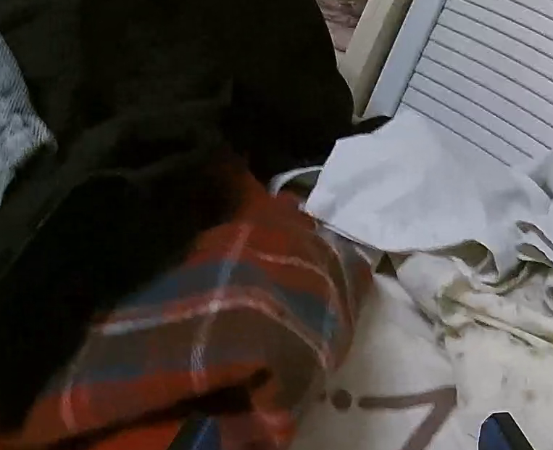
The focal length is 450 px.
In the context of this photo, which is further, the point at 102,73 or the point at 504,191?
the point at 504,191

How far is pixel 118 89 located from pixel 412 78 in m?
0.383

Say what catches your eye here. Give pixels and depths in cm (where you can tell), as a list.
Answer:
- black garment (175, 57): 25.7 cm
- pale blue-white cloth (501, 217)

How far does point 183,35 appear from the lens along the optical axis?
10.35 inches

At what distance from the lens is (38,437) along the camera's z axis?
136mm

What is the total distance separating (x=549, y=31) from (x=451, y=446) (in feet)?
1.424

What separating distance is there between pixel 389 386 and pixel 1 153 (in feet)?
0.773

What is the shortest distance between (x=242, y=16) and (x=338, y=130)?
115 mm

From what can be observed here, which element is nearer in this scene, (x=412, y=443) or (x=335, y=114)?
(x=412, y=443)

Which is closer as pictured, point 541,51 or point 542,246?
point 542,246

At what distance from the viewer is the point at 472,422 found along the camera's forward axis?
0.207 metres

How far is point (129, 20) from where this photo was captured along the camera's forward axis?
10.03 inches

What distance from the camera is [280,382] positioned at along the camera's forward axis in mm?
127

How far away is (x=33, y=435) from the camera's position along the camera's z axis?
13.6 cm

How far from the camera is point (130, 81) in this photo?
0.244 m

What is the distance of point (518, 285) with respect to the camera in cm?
25.3

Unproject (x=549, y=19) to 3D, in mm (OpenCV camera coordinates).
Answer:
(281, -242, 387)

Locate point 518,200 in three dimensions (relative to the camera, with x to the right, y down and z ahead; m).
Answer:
(0.178, -0.024, 0.299)
